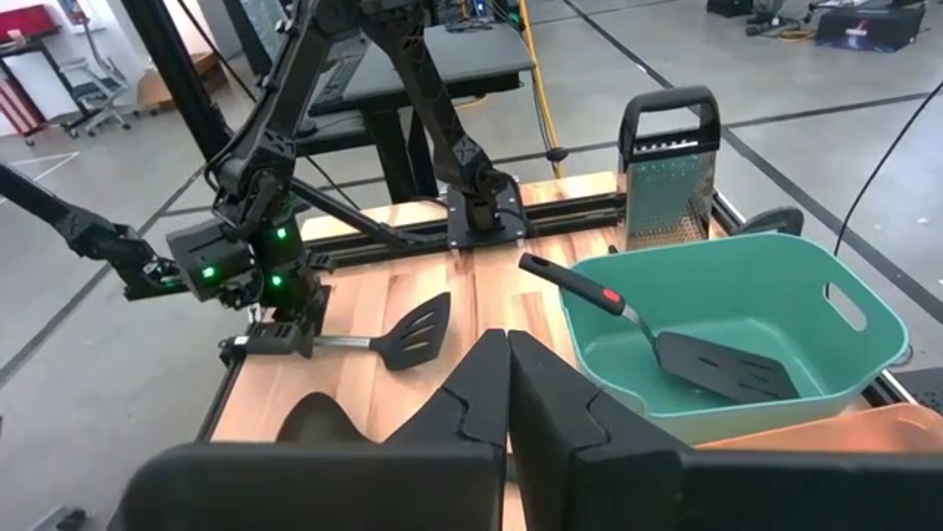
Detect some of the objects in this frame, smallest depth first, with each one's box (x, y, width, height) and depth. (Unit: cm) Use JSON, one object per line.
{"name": "orange plastic bin", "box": [697, 404, 246, 49], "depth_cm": 41.5}
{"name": "black utensil handle", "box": [519, 252, 106, 64], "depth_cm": 49.4}
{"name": "black spatula", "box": [519, 254, 280, 149], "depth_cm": 49.7}
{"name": "teal plastic bin", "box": [560, 233, 348, 211], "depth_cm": 52.6}
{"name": "metal box grater", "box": [619, 87, 102, 164], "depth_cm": 60.3}
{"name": "black spatula", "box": [312, 292, 139, 80], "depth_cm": 61.2}
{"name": "black case", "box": [815, 7, 110, 46], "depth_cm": 344.1}
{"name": "office chair", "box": [59, 19, 72, 118], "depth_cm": 520.3}

